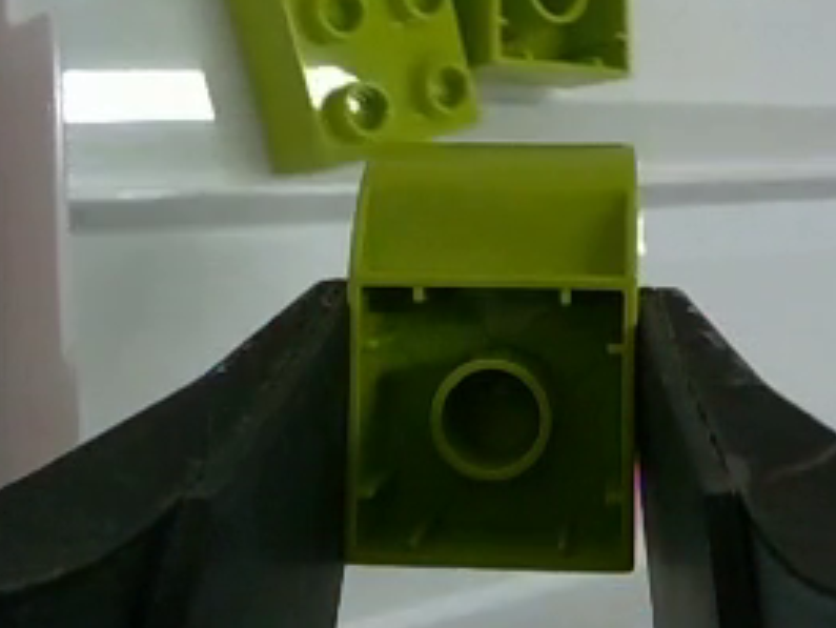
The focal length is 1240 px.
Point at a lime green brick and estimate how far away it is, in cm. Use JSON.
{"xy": [496, 228], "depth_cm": 14.0}
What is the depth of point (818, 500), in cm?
8.3
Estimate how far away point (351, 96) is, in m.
0.195
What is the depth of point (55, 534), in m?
0.075
